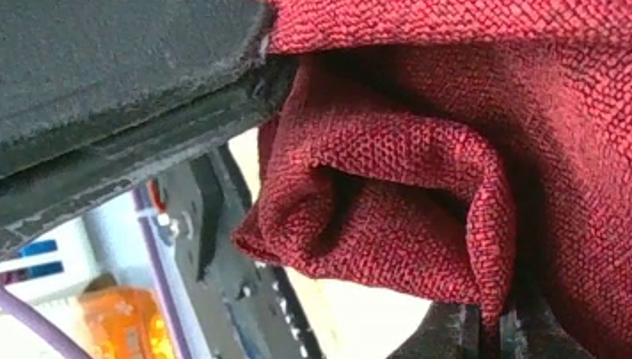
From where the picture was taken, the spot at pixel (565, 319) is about 4 in away.
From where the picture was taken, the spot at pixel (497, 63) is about 4 in away.
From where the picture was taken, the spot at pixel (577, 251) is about 4 in away.
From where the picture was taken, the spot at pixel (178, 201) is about 15 in away.
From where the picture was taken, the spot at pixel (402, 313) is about 8 in away.
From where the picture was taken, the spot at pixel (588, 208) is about 4 in away.
